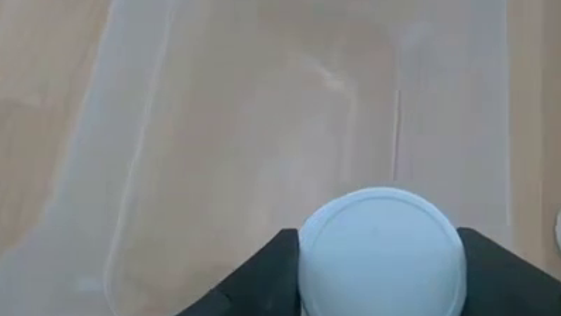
In this photo, of the spot at (430, 212) and the spot at (405, 161), the more distant one is the spot at (405, 161).
Between the spot at (510, 131) and the spot at (302, 209), the one closer to the camera is the spot at (302, 209).
In camera coordinates, the spot at (291, 304) has a depth of 8.9 cm.
From where the picture was taken, the spot at (260, 120) is about 21.4 cm away.
The spot at (336, 27) lies at roughly 23.8 cm from the camera.
The real-world distance between the spot at (336, 27) and the spot at (302, 209) is approximately 9.8 cm.
